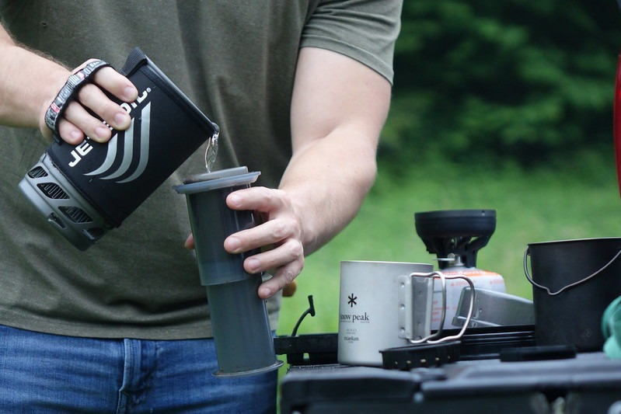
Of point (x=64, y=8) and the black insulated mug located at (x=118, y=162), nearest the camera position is the black insulated mug located at (x=118, y=162).
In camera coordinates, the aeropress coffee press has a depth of 1.21 m.
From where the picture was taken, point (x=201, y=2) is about 1.57 m away.
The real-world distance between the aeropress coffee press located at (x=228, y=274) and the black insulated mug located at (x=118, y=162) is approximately 0.15 m.
